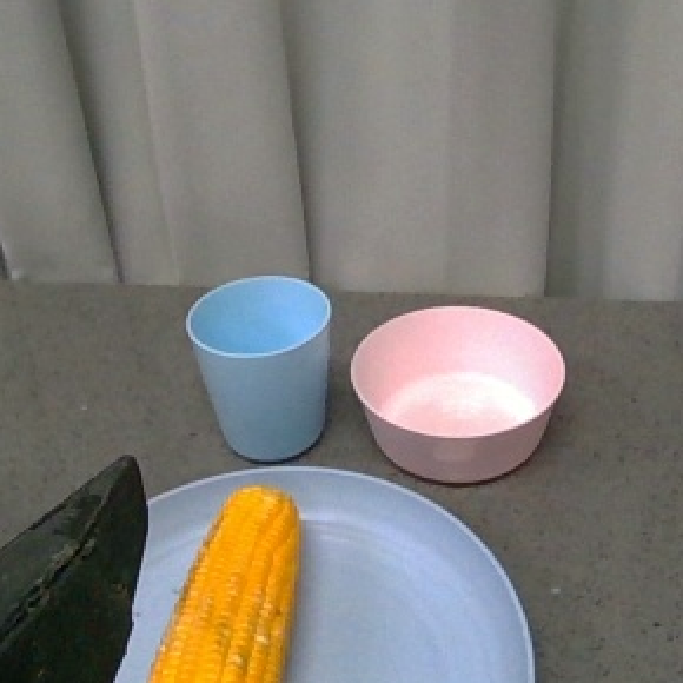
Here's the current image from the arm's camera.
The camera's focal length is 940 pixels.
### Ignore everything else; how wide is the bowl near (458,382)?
11.4 centimetres

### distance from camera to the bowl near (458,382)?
58.0 centimetres

